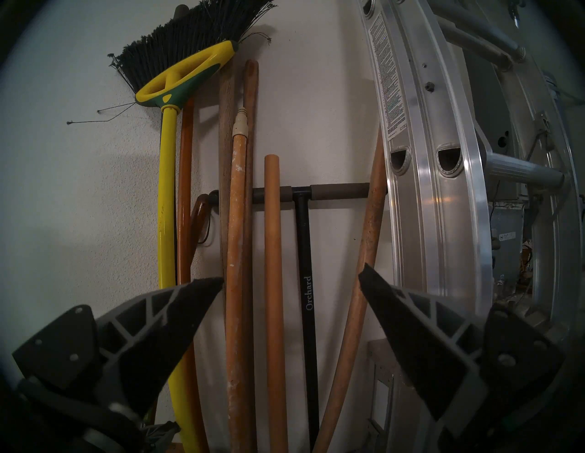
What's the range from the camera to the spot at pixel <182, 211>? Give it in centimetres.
I'd say 38.8 cm.
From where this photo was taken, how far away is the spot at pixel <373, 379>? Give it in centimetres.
Estimated at 51.7 cm.
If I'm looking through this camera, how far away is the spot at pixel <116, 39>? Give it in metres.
The camera is 0.423 m from the spot at pixel <116, 39>.
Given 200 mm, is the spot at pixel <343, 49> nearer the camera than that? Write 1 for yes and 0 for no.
0
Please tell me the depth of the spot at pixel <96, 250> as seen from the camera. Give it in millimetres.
About 448 mm.
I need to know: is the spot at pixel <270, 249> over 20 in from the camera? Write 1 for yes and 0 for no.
0
